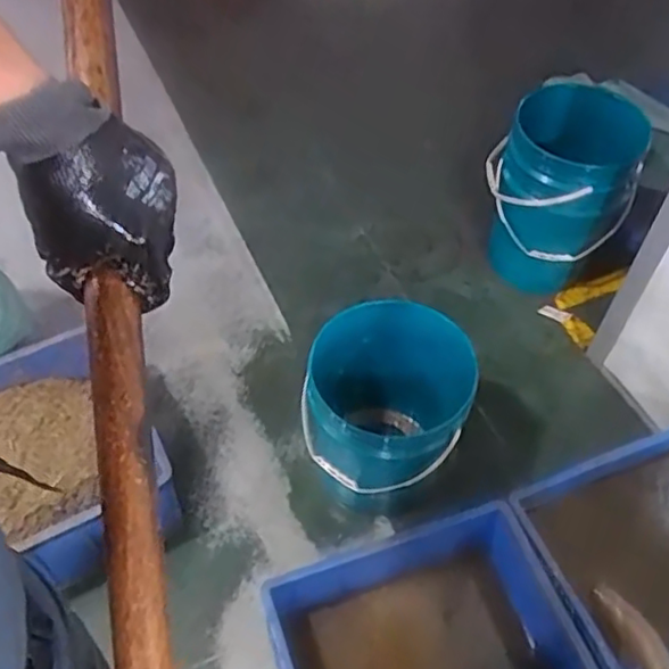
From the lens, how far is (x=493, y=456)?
1.453 metres

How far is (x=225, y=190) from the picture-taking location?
6.874 ft

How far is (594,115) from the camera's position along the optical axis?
1.549 meters

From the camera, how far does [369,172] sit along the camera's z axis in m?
1.988

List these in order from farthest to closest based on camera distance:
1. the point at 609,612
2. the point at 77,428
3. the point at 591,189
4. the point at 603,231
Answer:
the point at 603,231, the point at 591,189, the point at 77,428, the point at 609,612

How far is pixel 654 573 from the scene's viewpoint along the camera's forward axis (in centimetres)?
160.6

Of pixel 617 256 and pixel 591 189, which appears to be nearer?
pixel 591 189

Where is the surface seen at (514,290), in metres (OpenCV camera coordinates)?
(0.448, -0.109, 1.778)

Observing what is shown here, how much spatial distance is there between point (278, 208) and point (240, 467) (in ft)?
2.725

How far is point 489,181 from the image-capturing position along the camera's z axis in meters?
1.692

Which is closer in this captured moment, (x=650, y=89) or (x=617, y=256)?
(x=617, y=256)

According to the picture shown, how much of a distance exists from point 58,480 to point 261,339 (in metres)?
0.602

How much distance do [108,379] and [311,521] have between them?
1.104 meters

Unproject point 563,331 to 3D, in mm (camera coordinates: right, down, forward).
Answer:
(568, -7, 1773)

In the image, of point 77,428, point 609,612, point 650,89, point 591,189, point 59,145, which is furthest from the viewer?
point 650,89

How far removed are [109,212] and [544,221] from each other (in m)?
1.340

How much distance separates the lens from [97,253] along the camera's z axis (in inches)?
16.81

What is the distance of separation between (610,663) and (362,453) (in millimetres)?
517

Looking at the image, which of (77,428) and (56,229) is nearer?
(56,229)

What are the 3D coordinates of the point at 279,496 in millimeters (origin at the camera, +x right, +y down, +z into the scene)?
(-113, 332, 1464)

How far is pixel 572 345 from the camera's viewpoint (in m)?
1.760

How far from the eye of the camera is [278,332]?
174.8cm

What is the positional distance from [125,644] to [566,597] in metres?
1.004
